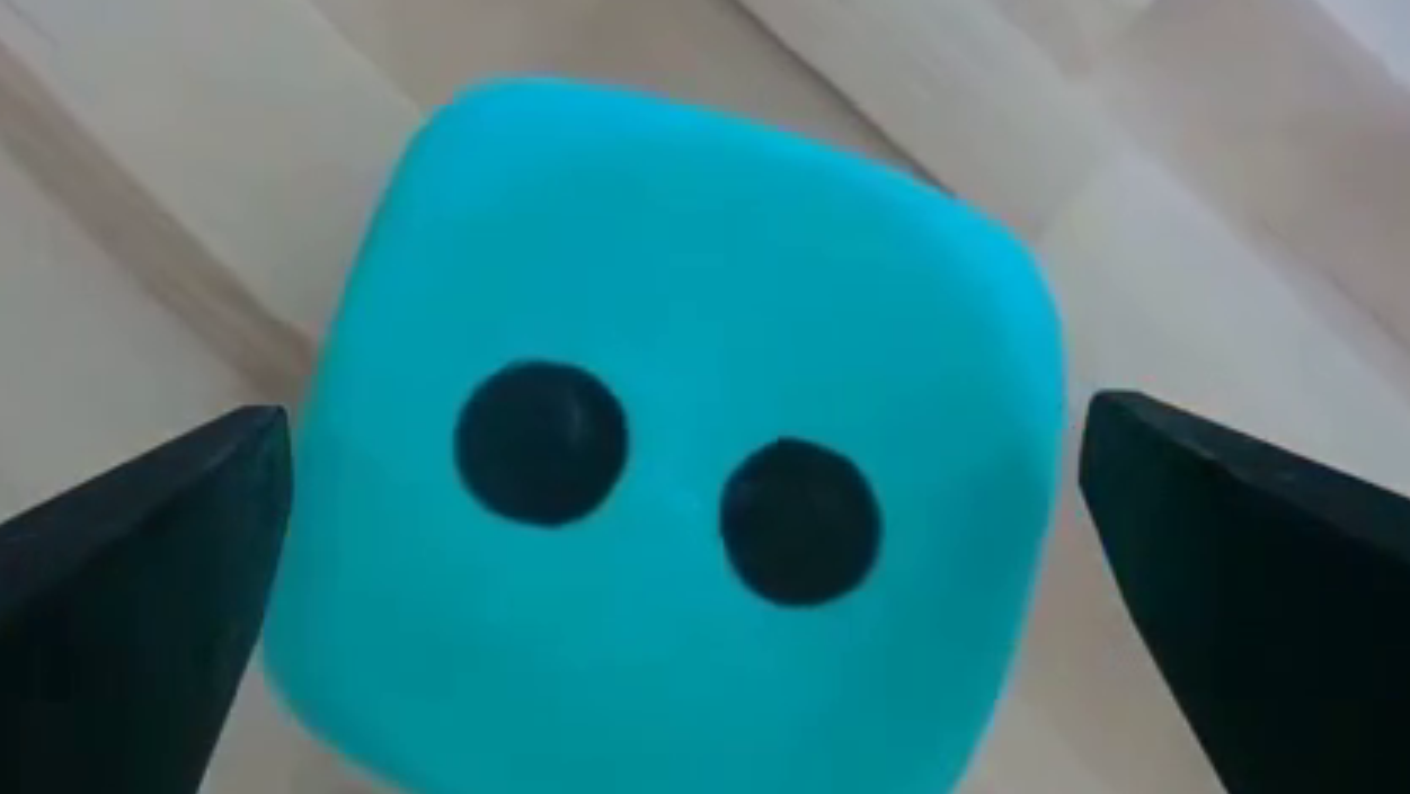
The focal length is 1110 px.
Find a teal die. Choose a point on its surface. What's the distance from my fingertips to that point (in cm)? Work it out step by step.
Where the fingertips would meet: at (716, 461), depth: about 10.9 cm
Teal die: at (688, 413), depth: about 11.5 cm
Forward = object depth - fingertip depth = 11.5 - 10.9 = 0.6 cm
Right of the fingertips: about -0.2 cm
Down from the fingertips: about -0.4 cm
Total distance = sqrt(forward^2 + right^2 + down^2) = sqrt(0.6^2 + (-0.2)^2 + (-0.4)^2) = 0.7 cm
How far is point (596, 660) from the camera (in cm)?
11.2
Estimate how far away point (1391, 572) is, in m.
0.071
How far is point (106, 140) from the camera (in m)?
0.195
